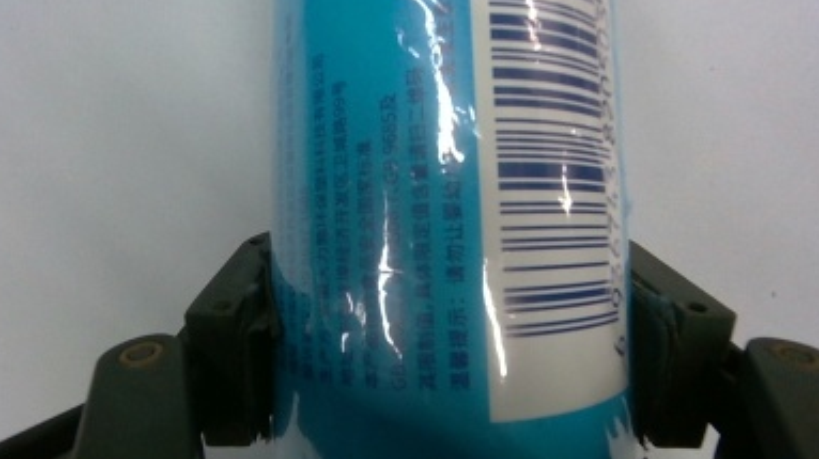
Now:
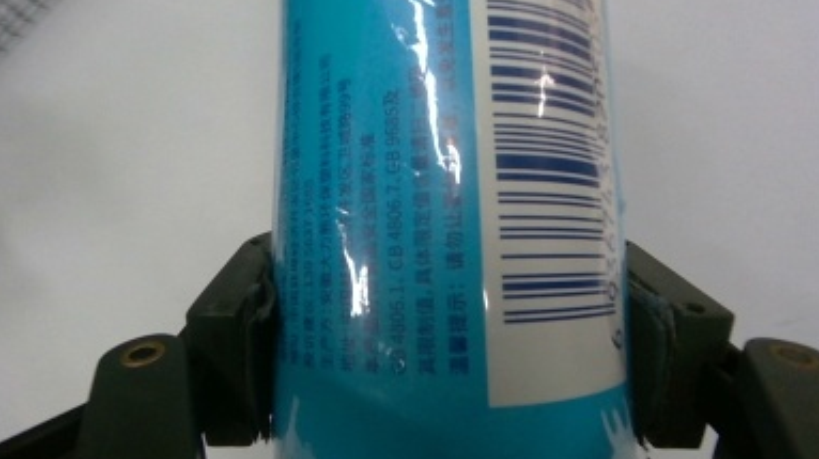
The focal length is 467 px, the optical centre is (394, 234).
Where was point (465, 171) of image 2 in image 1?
moved
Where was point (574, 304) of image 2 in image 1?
moved
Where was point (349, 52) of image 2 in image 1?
moved
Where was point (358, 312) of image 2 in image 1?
moved
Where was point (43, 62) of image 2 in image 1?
out of view
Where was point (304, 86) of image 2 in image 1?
moved
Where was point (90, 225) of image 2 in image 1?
out of view
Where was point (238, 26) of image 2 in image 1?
out of view
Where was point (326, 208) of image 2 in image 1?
moved
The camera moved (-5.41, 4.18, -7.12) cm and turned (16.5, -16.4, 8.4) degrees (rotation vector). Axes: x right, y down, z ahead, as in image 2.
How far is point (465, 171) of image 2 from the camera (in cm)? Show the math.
In image 1: it moved, so can't triangulate
Depth by eye ≈ 6.2 cm
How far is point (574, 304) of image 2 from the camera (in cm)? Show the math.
In image 1: it moved, so can't triangulate
Depth by eye ≈ 6.4 cm
